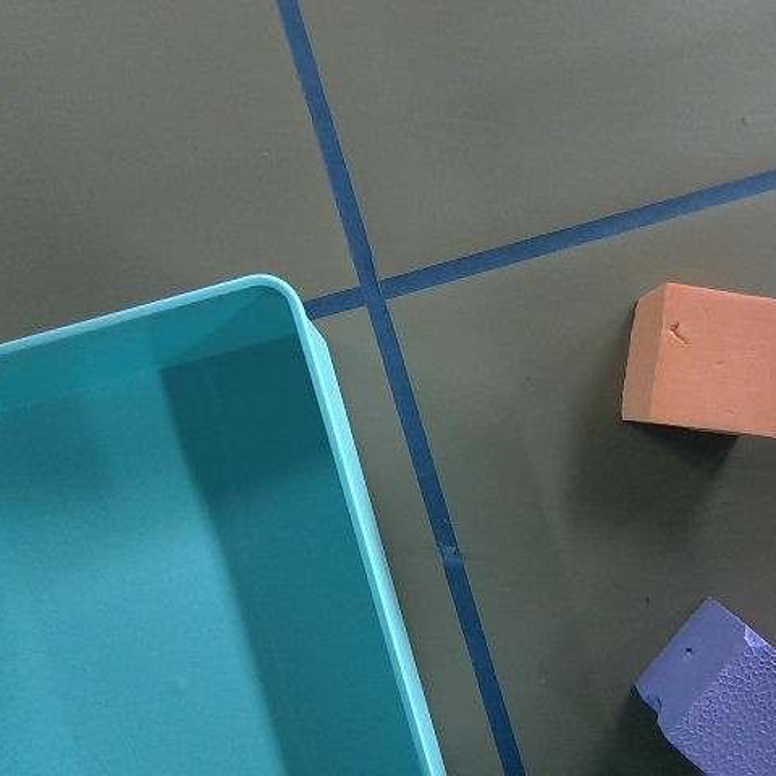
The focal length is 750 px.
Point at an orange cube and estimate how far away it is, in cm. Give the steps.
Position in the image: (715, 354)
Edge pixels: (704, 429), (722, 291)
Apparent size = √((722 − 704)² + (429 − 291)²) = 139 px
Physical size ≈ 6.0 cm
Depth = focal length × physical size ÷ apparent size = 750 × 6.0 ÷ 139 = 32.4 cm
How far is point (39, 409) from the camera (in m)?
0.359
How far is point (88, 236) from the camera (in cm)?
36.2
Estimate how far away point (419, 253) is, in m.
0.373
